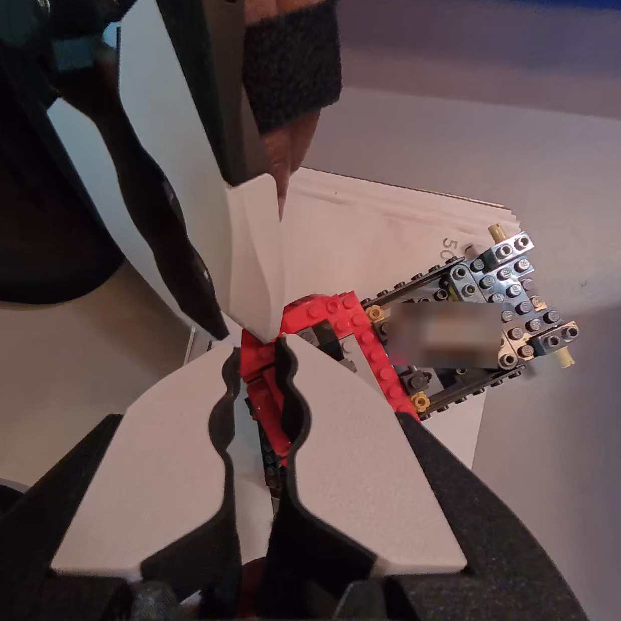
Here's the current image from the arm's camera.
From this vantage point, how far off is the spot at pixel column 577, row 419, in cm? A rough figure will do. 18
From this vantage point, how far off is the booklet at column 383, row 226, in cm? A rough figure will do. 20
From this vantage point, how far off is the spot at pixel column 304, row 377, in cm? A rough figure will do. 11
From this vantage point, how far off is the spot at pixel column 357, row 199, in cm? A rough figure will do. 20
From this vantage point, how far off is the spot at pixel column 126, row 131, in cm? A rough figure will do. 13
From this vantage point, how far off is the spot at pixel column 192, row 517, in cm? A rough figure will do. 6
